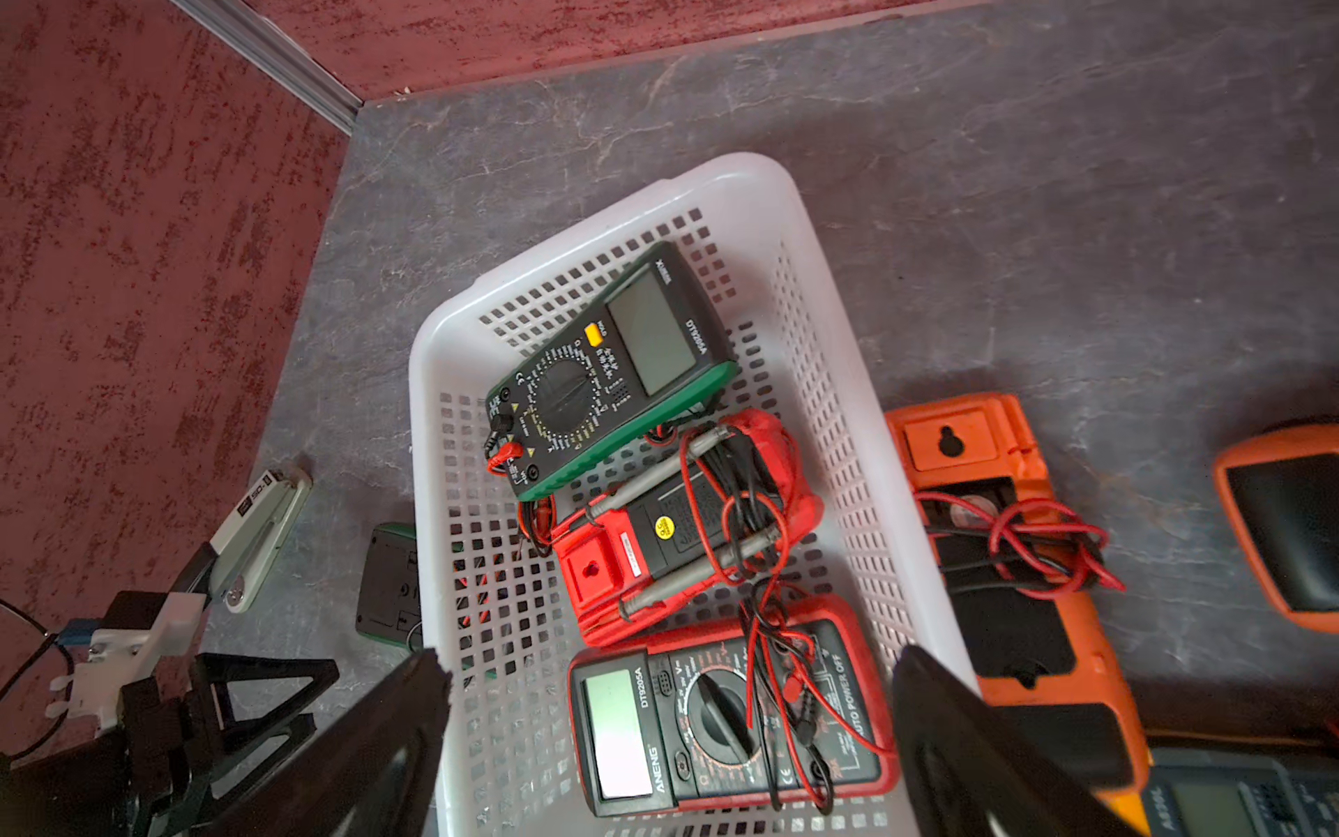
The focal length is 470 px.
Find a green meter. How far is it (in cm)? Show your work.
Position in the image: (615, 369)
Endpoints: (508, 479), (709, 300)
Apparent size = √((709 − 508)² + (479 − 300)²) = 269 px
Physical size ≈ 16.9 cm
Depth = focal length × physical size ÷ apparent size = 470 × 16.9 ÷ 269 = 29.5 cm
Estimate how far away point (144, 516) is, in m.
0.501
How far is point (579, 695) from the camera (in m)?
0.295
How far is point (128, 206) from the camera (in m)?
0.463
